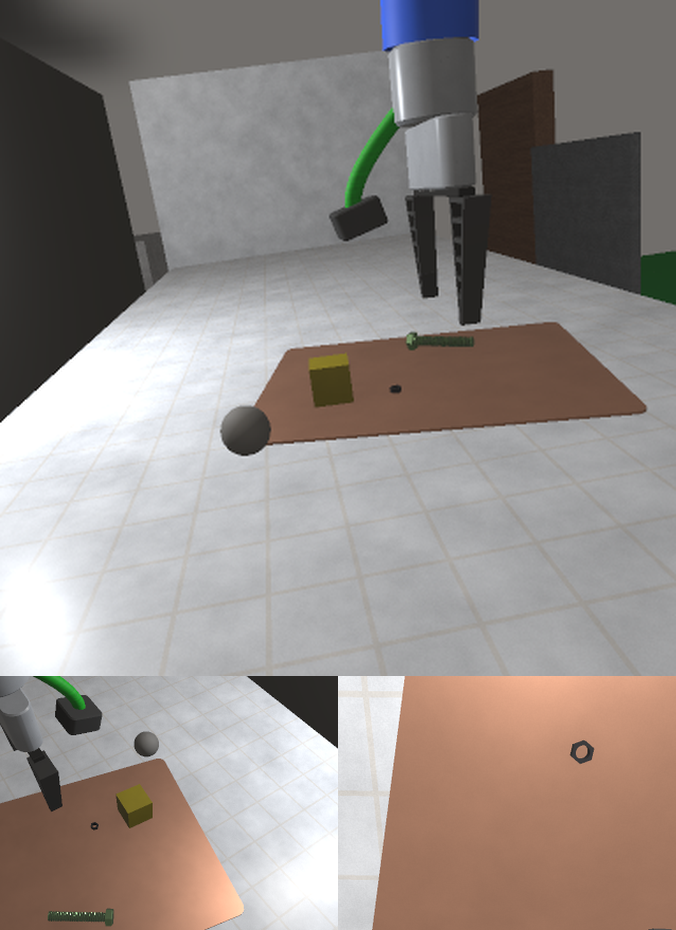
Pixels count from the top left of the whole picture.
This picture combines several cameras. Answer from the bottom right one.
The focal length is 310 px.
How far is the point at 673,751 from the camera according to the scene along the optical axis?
0.154m

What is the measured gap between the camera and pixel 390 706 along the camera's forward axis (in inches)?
5.94

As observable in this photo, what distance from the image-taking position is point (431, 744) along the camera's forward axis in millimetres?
153

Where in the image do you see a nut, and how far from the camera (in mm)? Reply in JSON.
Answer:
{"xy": [586, 756], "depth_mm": 152}

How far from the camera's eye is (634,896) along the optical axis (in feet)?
0.577

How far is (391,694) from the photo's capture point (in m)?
0.149

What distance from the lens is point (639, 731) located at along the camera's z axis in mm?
151

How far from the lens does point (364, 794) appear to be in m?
0.163

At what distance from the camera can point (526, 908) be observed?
0.178 m
